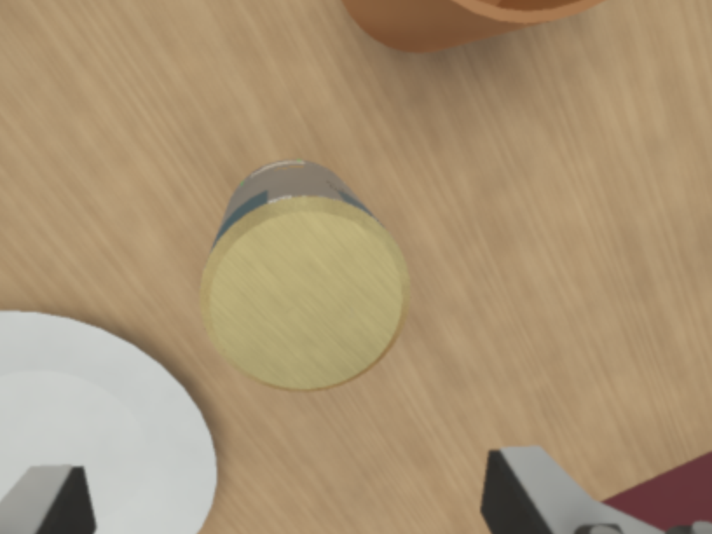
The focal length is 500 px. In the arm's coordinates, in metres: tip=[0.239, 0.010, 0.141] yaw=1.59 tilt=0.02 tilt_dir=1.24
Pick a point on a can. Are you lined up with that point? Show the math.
Can: pixel (302, 281)
Where the gripper would land: (279, 317)
Gap right in the image ≈ 0.008 m
Gap up in the image ≈ 0.013 m
Image right, in the arm's axes = (cos(yaw), sin(yaw)) = (cos(1.59), sin(1.59)) = (-0.019, 1.000)
Image up, in the arm's axes = (-sin(yaw), cos(yaw)) = (-1.000, -0.019)
Move = gap right × image right + gap up × image up = 0.008 × (-0.019, 1.000) + 0.013 × (-1.000, -0.019) = (-0.013, 0.008) m
Goal = tip + move = (0.239, 0.010) + (-0.013, 0.008) = (0.226, 0.018) m
Length of the move = √((-0.013)² + 0.008²) = 0.015 m
Lined up (within 0.02 m)? 0.015 < 0.02, so yes
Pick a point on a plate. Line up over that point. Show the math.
Plate: pixel (35, 410)
Where the gripper would land: (279, 317)
Gap right in the image ≈ -0.150 m
Gap up in the image ≈ -0.104 m
Image right, in the arm's axes = (cos(yaw), sin(yaw)) = (cos(1.59), sin(1.59)) = (-0.019, 1.000)
Image up, in the arm's axes = (-sin(yaw), cos(yaw)) = (-1.000, -0.019)
Move = gap right × image right + gap up × image up = -0.150 × (-0.019, 1.000) + (-0.104) × (-1.000, -0.019) = (0.107, -0.148) m
Goal = tip + move = (0.239, 0.010) + (0.107, -0.148) = (0.346, -0.138) m
Length of the move = √(0.107² + (-0.148)²) = 0.183 m
Already lined up (within 0.02 m)? 0.183 ≥ 0.02, so no
